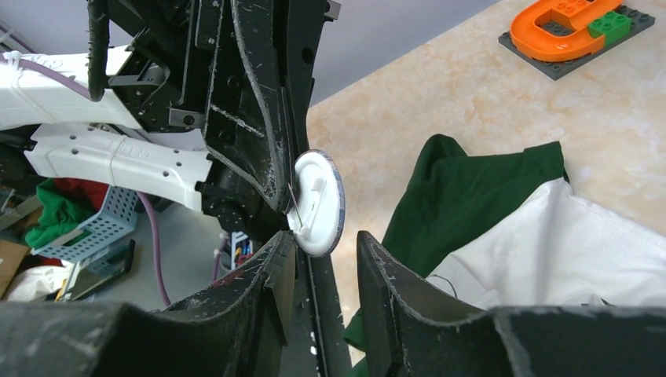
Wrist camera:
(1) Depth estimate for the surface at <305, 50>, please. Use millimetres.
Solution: approximately 175 mm
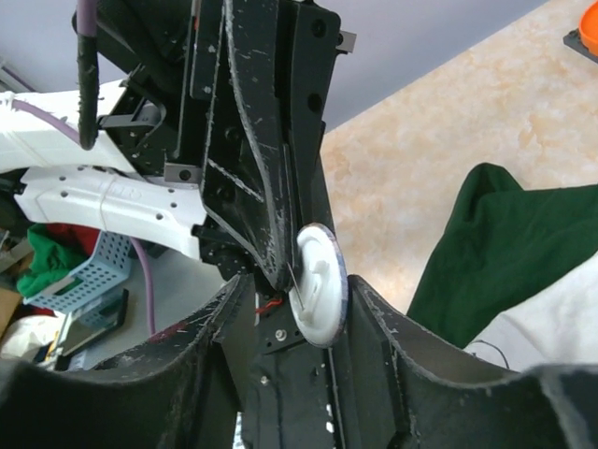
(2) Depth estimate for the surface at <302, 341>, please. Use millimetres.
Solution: approximately 463 mm
